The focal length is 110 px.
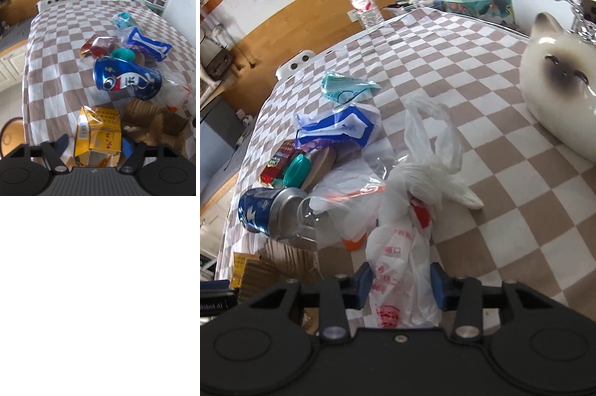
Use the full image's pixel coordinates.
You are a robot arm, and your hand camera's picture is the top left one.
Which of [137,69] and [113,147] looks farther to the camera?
[137,69]

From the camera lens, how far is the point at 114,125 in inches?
5.15

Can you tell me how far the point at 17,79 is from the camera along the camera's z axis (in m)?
1.01

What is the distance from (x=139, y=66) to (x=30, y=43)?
1.110 feet

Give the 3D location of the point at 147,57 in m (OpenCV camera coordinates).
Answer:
(0.123, -0.103, 0.249)

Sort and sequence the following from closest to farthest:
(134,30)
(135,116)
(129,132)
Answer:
(129,132)
(135,116)
(134,30)

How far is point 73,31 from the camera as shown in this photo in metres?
0.29

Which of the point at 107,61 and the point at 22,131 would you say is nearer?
the point at 107,61

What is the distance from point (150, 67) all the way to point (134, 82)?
0.13 m

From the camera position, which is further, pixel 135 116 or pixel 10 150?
pixel 10 150

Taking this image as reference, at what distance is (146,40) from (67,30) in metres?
0.23

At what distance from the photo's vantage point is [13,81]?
100.2 centimetres

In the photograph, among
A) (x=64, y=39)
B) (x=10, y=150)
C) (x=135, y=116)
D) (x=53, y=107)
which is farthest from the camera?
(x=10, y=150)

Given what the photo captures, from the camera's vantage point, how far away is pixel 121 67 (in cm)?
14.6

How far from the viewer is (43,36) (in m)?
0.28

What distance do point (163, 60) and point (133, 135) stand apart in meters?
0.24

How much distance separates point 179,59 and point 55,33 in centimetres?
39.2

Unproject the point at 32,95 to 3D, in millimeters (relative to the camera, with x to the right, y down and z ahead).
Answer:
(-122, -7, 186)

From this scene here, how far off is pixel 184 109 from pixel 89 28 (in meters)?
0.34

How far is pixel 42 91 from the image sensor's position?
191 mm

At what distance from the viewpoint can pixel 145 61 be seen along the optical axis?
24.4 centimetres

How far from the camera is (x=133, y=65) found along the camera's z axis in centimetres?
14.6

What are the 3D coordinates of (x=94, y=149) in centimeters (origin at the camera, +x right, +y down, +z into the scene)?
(-0.3, 5.5, 11.1)
